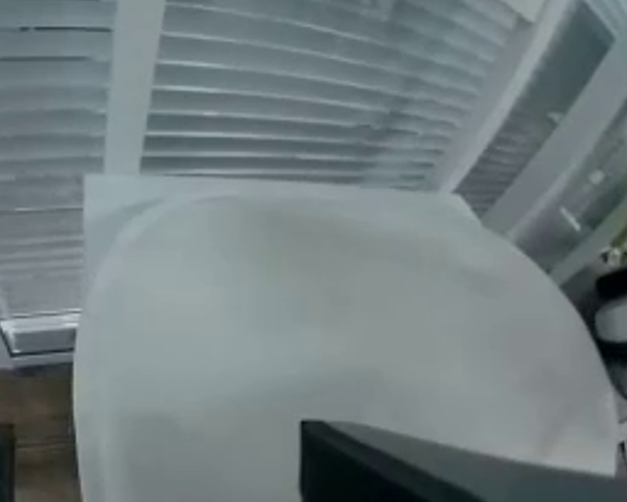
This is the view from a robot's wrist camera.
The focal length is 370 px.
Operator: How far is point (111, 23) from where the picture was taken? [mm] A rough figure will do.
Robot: Approx. 208 millimeters.
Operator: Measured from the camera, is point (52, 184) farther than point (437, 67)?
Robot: No.
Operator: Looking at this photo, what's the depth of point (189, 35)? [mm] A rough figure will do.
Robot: Approx. 237 millimeters.
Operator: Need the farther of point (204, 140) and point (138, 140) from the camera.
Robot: Point (204, 140).
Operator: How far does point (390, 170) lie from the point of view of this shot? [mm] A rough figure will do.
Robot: Approx. 471 millimeters.
